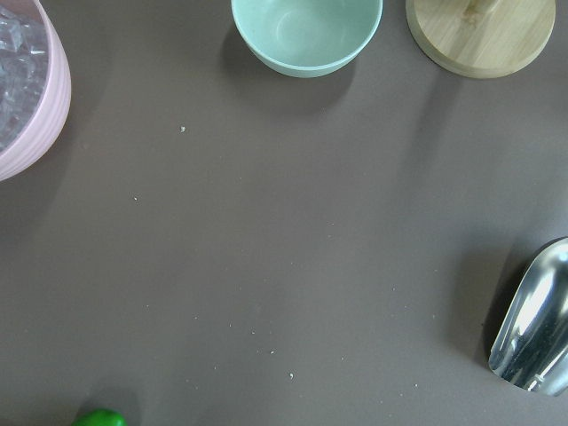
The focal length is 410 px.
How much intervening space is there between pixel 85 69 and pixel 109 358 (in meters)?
0.28

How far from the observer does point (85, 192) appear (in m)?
0.40

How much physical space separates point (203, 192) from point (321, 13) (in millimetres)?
213

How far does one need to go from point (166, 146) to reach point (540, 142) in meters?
0.37

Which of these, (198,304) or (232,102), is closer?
(198,304)

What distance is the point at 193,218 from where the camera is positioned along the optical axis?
1.294ft

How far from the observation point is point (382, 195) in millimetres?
397

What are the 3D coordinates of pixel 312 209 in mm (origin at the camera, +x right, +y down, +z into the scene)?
(27, -3, 396)

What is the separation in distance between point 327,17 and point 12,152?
0.999ft

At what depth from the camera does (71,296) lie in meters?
0.39

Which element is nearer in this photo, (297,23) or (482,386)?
(482,386)

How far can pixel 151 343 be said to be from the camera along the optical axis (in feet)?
1.24

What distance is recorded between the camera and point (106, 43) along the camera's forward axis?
1.373 feet

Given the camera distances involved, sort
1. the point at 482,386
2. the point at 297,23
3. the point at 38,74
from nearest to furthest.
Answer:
the point at 38,74, the point at 482,386, the point at 297,23

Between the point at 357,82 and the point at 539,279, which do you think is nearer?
the point at 539,279

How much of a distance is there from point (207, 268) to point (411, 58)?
29.2 centimetres

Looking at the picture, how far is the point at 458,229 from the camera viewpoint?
0.39 metres

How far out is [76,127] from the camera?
1.334ft

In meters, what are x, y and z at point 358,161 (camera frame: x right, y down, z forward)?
(0.072, -0.050, 0.402)

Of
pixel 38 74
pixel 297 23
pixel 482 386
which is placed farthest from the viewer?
pixel 297 23

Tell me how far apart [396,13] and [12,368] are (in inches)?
19.98

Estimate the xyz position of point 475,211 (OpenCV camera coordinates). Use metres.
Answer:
(0.183, 0.000, 0.395)

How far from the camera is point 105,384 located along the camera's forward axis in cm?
37.4
